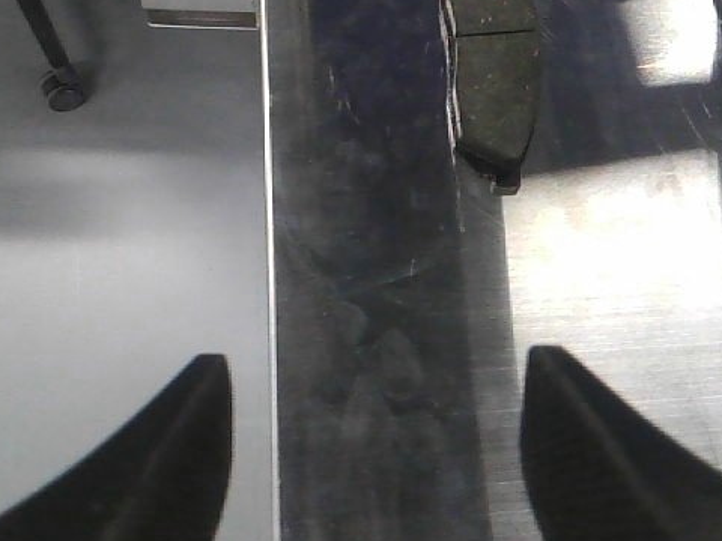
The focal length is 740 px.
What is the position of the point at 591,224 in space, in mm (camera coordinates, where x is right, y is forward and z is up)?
(84, 270, 17)

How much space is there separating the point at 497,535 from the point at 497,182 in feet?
0.40

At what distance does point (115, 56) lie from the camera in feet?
4.05

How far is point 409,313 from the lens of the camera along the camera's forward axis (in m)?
0.26

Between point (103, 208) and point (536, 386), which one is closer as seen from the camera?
point (536, 386)

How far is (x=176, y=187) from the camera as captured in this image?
1175 mm

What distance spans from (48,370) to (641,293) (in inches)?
39.82

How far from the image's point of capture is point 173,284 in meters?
1.13

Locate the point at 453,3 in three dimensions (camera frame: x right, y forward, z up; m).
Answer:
(0.036, 0.285, 0.105)

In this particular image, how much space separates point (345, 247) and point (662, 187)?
0.396ft

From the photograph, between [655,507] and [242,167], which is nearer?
[655,507]

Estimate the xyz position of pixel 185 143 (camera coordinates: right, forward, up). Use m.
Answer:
(-0.281, 1.186, 0.203)

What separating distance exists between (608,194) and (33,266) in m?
1.06

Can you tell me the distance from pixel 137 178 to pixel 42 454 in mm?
424

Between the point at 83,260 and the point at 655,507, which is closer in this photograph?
the point at 655,507

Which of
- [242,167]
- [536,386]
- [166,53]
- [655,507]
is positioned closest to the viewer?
[655,507]

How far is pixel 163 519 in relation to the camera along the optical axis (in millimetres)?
88

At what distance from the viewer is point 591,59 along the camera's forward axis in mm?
290

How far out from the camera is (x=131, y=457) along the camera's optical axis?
87 millimetres

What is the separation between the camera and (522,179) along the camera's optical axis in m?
0.27

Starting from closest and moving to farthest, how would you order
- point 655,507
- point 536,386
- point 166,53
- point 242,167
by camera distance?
1. point 655,507
2. point 536,386
3. point 242,167
4. point 166,53

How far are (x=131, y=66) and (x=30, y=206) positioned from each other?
27.8cm

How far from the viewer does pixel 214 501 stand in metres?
0.11
